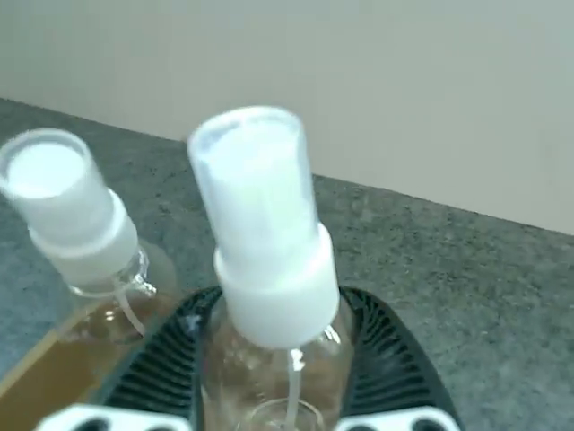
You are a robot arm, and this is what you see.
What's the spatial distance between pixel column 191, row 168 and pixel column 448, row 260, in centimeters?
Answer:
19.9cm
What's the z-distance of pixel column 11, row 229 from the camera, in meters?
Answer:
0.263m
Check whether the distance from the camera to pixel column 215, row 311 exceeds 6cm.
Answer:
yes
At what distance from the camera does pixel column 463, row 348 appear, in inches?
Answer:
8.4in
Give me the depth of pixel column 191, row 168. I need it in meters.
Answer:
0.316m
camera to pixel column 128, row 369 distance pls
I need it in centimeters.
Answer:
8.0cm
